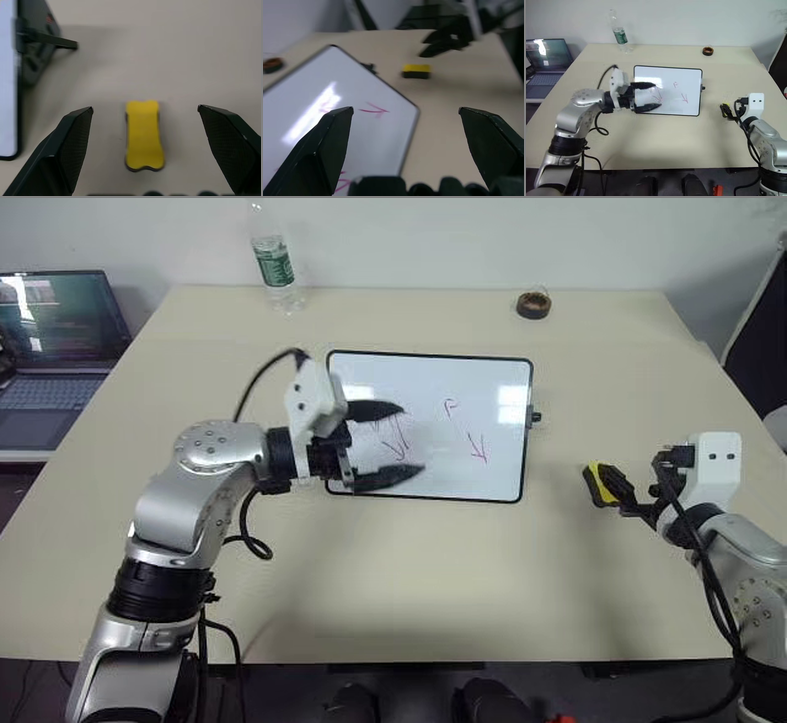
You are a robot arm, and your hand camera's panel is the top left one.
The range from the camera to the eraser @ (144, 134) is 0.152 meters.
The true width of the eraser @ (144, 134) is 0.030 meters.
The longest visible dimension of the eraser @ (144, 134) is 0.064 meters.
